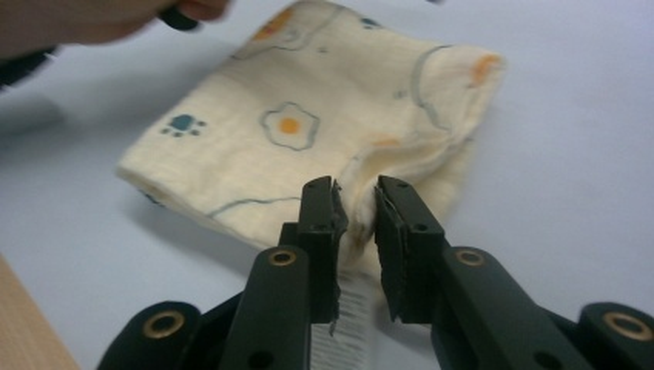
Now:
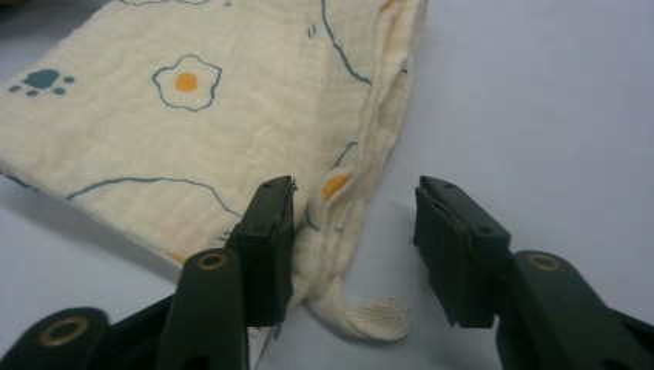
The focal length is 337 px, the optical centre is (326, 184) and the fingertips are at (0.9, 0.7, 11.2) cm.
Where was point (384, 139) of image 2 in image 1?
[450, 192]
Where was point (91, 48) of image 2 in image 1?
[214, 97]
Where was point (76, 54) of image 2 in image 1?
[204, 102]
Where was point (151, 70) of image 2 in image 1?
[260, 114]
